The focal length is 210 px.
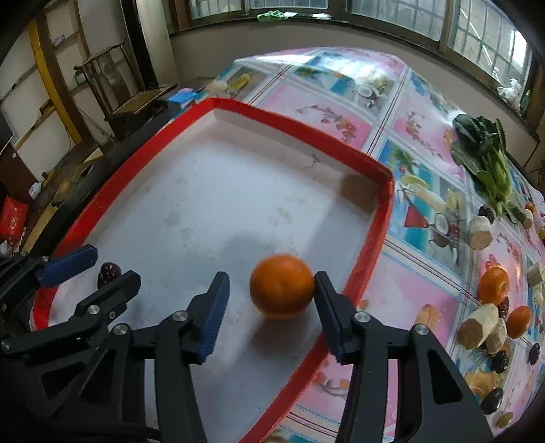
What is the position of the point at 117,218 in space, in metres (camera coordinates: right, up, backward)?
(-0.134, 0.005, -0.149)

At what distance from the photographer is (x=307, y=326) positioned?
11.3 cm

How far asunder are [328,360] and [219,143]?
0.196m

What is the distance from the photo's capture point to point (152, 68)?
3.365ft

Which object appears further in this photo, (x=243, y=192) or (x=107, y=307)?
(x=243, y=192)

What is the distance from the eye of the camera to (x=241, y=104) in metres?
0.171

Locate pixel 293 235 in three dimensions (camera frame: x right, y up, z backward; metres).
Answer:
(0.016, -0.008, -0.142)

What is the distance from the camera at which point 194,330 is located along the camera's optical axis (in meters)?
0.069

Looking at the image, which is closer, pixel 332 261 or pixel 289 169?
pixel 332 261

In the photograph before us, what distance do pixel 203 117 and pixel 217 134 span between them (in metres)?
0.027

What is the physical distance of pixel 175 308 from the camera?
0.117m

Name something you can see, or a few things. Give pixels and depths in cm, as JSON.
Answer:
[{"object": "orange", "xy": [282, 285], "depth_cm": 9.8}, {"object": "table", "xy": [422, 300], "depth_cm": 11.6}]

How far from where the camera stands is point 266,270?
10.3 centimetres

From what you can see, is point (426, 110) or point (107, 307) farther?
point (426, 110)

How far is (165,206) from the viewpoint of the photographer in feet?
0.504

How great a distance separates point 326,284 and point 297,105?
19.5 cm

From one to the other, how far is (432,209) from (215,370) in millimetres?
219

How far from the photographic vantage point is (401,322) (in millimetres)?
110
